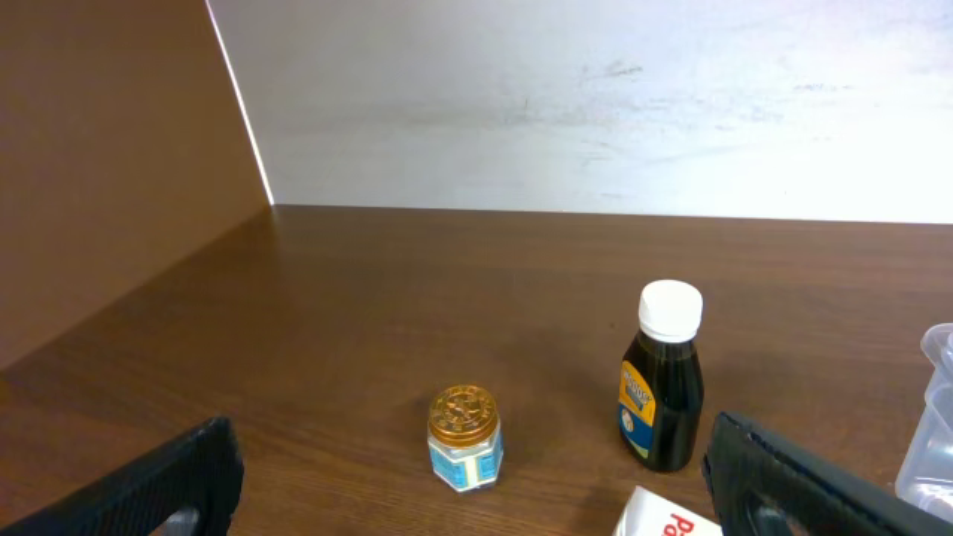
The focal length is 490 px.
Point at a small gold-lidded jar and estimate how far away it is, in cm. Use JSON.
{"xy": [465, 436], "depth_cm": 26.0}
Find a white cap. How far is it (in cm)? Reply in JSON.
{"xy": [670, 304], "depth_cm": 24.6}
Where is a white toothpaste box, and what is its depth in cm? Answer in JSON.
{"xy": [646, 508], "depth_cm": 23.6}
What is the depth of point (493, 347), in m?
0.40
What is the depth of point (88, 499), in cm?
6.3
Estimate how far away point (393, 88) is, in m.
0.62
